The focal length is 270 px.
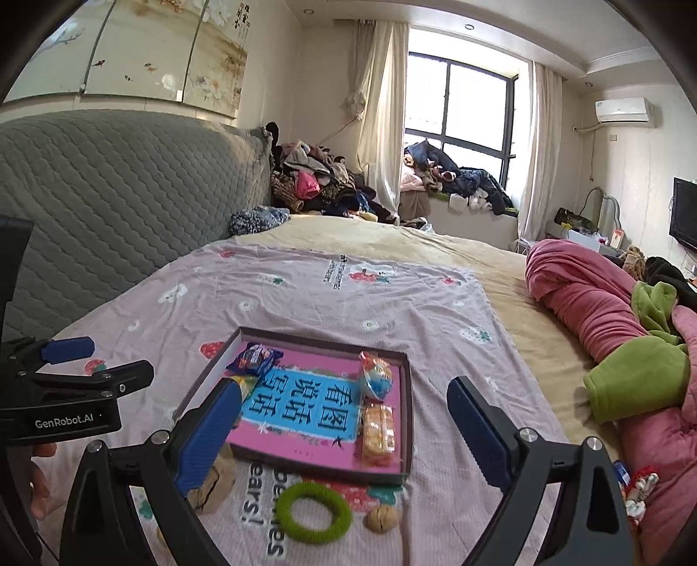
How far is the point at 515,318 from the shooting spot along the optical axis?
653 mm

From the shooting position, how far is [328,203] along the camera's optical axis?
5.837 ft

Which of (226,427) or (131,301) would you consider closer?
(226,427)

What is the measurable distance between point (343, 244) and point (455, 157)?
8.826ft

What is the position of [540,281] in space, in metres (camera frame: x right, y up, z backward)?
(0.624, 0.073, -0.693)

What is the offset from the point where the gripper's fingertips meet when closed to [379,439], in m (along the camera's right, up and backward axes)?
(0.038, -0.124, -0.159)

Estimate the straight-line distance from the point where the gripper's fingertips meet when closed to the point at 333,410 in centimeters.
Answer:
25.7

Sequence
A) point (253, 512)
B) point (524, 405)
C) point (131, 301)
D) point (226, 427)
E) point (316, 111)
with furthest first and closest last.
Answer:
point (316, 111), point (131, 301), point (524, 405), point (253, 512), point (226, 427)

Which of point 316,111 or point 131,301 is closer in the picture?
point 131,301

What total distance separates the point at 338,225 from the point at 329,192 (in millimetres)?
500

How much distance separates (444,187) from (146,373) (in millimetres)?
2912

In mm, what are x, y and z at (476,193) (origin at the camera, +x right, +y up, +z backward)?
(1373, 1168, -2410)

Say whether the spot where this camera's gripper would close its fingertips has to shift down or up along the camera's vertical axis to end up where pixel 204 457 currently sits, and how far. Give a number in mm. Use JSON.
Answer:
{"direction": "down", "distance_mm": 18}

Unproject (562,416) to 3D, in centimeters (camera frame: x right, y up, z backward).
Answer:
(39.9, -20.6, -34.1)

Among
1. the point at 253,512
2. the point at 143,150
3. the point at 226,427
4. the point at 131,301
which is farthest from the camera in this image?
the point at 143,150

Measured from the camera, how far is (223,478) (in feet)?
0.70

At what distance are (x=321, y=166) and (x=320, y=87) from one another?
4.035 ft

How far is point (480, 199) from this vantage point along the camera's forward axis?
240.0cm

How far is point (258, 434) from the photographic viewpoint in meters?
0.31

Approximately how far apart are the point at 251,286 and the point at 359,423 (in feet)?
1.47

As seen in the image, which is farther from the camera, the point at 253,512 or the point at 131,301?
the point at 131,301

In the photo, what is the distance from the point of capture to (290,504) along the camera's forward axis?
0.712ft

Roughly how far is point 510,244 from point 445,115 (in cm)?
180.0

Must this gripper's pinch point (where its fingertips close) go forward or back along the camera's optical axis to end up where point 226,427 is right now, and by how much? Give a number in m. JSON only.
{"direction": "back", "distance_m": 0.032}

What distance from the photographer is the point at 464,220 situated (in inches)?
99.87

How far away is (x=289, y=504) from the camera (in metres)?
0.21

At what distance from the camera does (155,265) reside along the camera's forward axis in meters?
0.74
